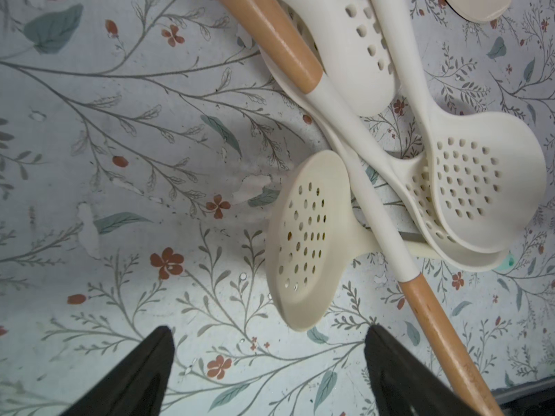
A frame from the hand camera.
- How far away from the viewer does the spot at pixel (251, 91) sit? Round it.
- roughly 16 centimeters
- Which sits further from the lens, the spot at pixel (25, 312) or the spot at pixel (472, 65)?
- the spot at pixel (472, 65)
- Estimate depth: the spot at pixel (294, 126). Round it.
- roughly 17 centimeters
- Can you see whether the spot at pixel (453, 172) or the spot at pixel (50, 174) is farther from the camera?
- the spot at pixel (453, 172)
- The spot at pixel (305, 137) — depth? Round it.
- roughly 18 centimeters
